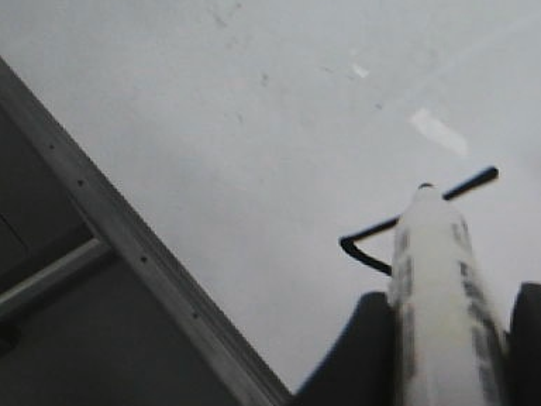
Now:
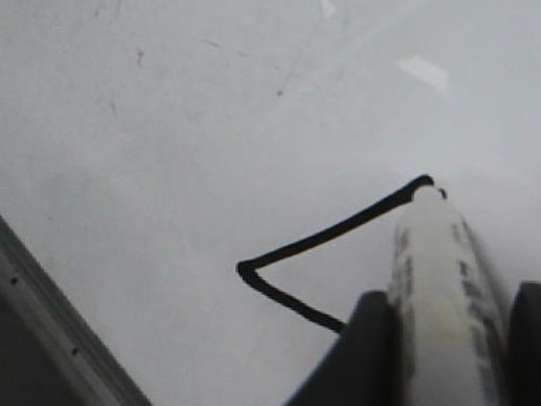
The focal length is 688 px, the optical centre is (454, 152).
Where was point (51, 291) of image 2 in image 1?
[176, 266]
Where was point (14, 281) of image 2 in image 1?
[144, 259]
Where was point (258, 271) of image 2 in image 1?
[356, 244]
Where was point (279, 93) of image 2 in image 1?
[378, 106]
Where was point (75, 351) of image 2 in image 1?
[195, 315]
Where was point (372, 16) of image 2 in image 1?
[455, 48]
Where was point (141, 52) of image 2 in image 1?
[265, 76]
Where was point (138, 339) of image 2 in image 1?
[251, 302]
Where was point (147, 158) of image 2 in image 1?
[266, 158]
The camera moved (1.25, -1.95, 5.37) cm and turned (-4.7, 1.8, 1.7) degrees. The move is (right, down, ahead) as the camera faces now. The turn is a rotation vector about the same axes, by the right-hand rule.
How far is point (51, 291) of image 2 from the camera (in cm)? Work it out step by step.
Same point in image 1: (176, 266)
Lens distortion: small
Without the rotation = (176, 266) rotated by (4.7, -1.8, -1.7) degrees = (156, 218)
Parallax in x = 156 - 51 = 105 px
Pixels from centre = 156 - 454 = -298 px
Depth = (focal length × move right - pixels from centre × move ahead) / parallax = (688 × 1.25 - (-298) × 5.37) / 105 = (860 - (-1600.26)) / 105 = 2460.26 / 105 = 23.4 cm
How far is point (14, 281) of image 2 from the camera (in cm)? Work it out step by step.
Same point in image 1: (144, 259)
Lens distortion: small
Without the rotation = (144, 259) rotated by (4.7, -1.8, -1.7) degrees = (123, 212)
Parallax in x = 123 - 14 = 109 px
Pixels from centre = 123 - 454 = -331 px
Depth = (focal length × move right - pixels from centre × move ahead) / parallax = (688 × 1.25 - (-331) × 5.37) / 109 = (860 - (-1777.47)) / 109 = 2637.47 / 109 = 24.2 cm
